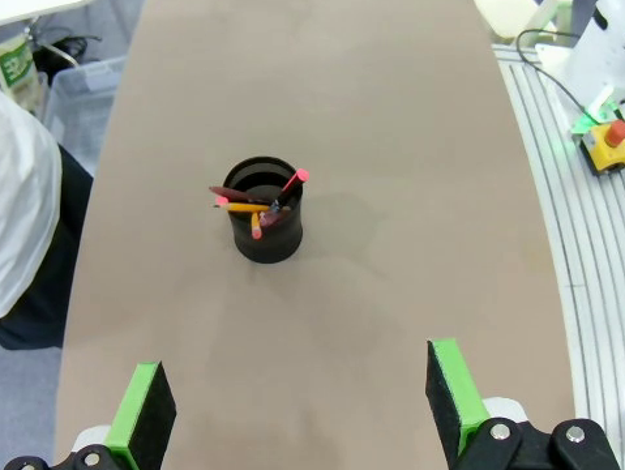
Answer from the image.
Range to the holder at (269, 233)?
I'd say 18.9 inches.
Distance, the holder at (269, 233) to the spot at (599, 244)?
About 23.2 inches, straight-line.
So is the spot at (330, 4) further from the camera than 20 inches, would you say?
yes
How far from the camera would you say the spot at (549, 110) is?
The camera is 32.8 inches from the spot at (549, 110).
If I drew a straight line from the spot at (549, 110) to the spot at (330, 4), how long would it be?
Approximately 18.5 inches.
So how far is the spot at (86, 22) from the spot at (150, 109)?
Straight line: 75.9 inches.
